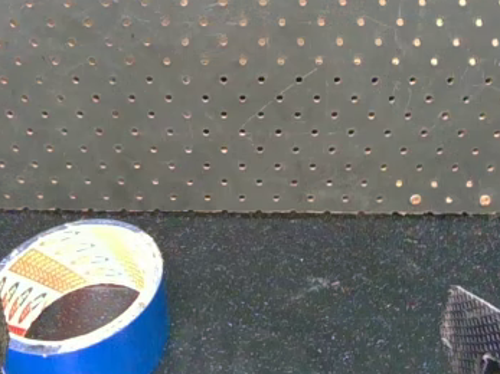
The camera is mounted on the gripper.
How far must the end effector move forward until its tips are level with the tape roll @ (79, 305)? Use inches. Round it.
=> Around 5 in to go.
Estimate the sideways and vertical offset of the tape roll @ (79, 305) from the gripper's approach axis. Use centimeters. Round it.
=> It's 9 cm to the left and 15 cm down in the gripper's frame.
